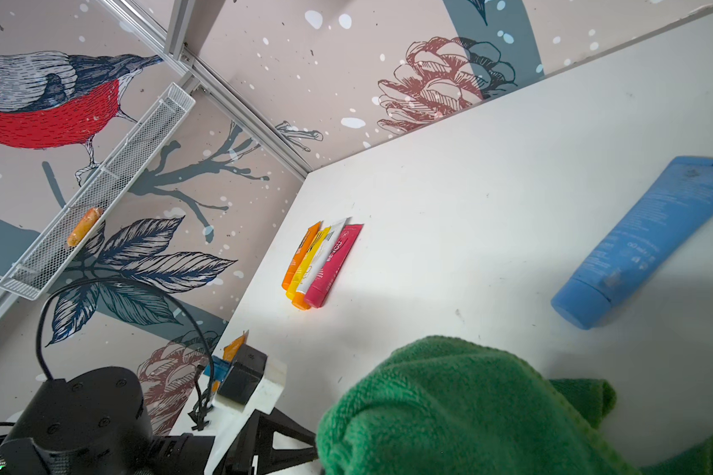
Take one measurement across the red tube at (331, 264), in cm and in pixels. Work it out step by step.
Real span ≈ 14.8 cm
Endpoints: (311, 305), (352, 225)
Span in pixels = √((352 − 311)² + (305 − 225)²) = 90 px
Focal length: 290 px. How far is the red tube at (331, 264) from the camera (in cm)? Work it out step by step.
Distance = focal length × real span / span in pixels = 290 × 14.8 / 90 = 47.7 cm
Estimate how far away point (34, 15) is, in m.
0.547
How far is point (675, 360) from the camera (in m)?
0.173
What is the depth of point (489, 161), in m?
0.363
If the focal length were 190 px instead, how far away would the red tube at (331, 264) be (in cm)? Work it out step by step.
Distance = focal length × real span / span in pixels = 190 × 14.8 / 90 = 31.2 cm
